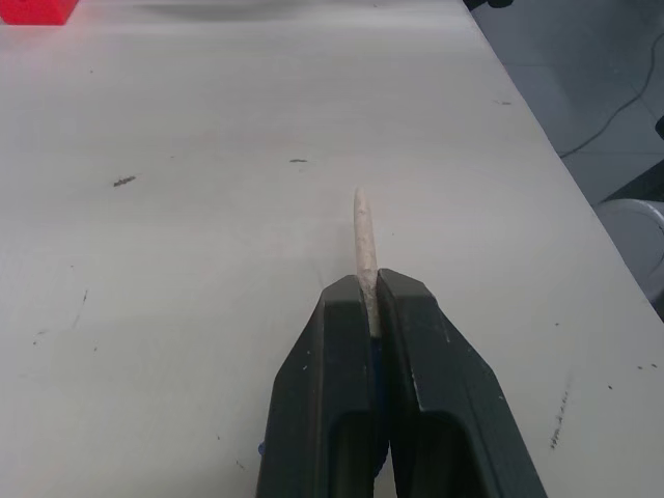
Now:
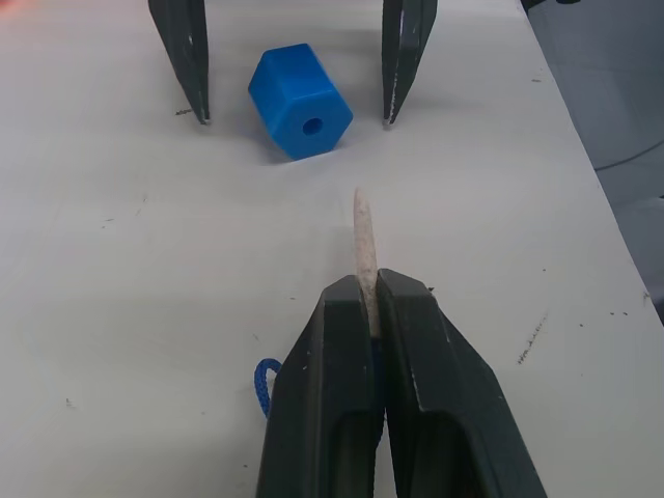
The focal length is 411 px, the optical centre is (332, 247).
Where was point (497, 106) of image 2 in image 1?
[470, 135]
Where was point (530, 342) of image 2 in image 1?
[560, 419]
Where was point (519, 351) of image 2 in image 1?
[547, 428]
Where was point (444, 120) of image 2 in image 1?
[418, 158]
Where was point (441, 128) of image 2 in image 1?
[416, 167]
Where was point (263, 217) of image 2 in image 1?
[230, 301]
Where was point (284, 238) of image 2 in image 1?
[259, 324]
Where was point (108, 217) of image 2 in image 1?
[41, 325]
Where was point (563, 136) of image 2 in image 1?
[544, 161]
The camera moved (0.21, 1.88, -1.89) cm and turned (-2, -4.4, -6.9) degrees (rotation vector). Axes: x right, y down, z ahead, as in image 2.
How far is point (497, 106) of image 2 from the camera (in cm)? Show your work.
In image 1: (470, 135)
Lens distortion: small
Corrected for the turn = (470, 135) rotated by (2, 4.4, 6.9) degrees = (522, 136)
Shift in y = 136 - 106 = 30 px
Pixels from centre = 136 - 247 = -111 px
Depth = (focal length * move down - pixels from centre * move ahead) / shift = (411 * 1.88 - (-111) * (-1.89)) / 30 = (772.68 - 209.79) / 30 = 562.89 / 30 = 18.8 cm
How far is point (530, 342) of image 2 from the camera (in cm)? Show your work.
In image 1: (560, 419)
Lens distortion: small
Corrected for the turn = (560, 419) rotated by (2, 4.4, 6.9) degrees = (577, 438)
Shift in y = 438 - 342 = 96 px
Pixels from centre = 438 - 247 = 191 px
Depth = (focal length * move down - pixels from centre * move ahead) / shift = (411 * 1.88 - 191 * (-1.89)) / 96 = (772.68 - (-360.99)) / 96 = 1133.67 / 96 = 11.8 cm
